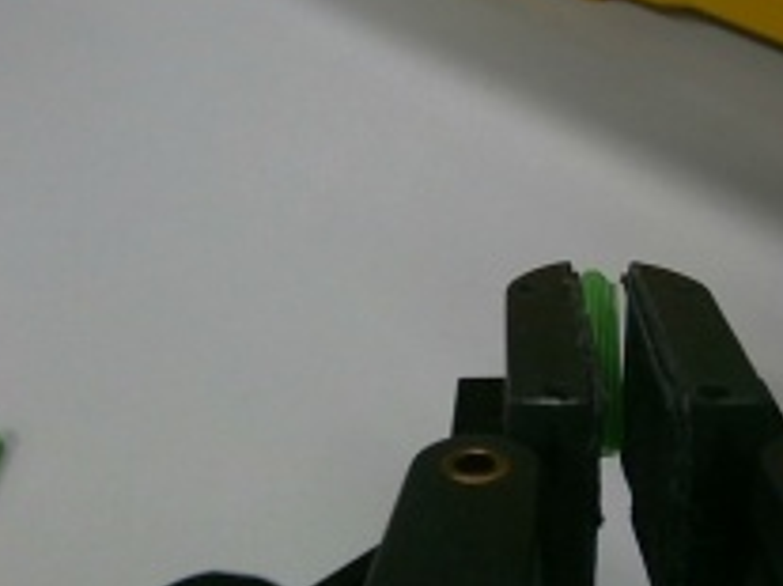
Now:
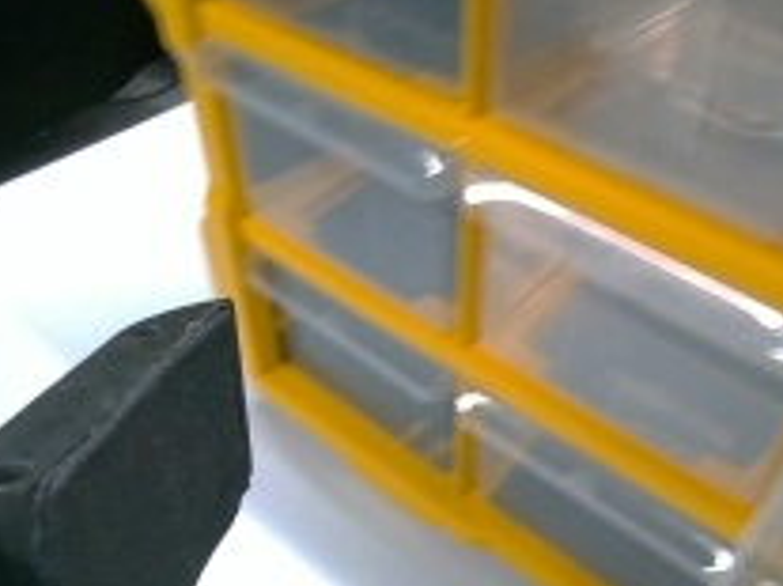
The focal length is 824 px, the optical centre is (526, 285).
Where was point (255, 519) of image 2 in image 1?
[344, 11]
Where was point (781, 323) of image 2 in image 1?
out of view
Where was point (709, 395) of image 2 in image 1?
out of view
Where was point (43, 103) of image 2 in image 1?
out of view
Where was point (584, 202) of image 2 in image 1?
out of view
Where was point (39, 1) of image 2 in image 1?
out of view
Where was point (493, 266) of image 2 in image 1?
out of view
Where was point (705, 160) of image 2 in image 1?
out of view
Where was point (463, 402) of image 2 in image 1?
out of view
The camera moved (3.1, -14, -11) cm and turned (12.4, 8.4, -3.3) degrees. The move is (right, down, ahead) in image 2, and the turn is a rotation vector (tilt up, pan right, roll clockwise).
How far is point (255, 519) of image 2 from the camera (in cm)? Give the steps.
Same point in image 1: (344, 11)
Lens distortion: small
Without the rotation = (344, 11) rotated by (-12.4, -8.4, 3.3) degrees = (235, 178)
Shift in y = 178 - 519 = -341 px
Pixels from centre = 178 - 285 = -107 px
Depth = (focal length * move down - pixels from centre * move ahead) / shift = (824 * (-14) - (-107) * (-11)) / (-341) = (-11536 - 1177) / (-341) = -12713 / (-341) = 37.3 cm
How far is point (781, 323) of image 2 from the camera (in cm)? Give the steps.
Same point in image 1: out of view, so can't triangulate
Depth ~ 20.1 cm
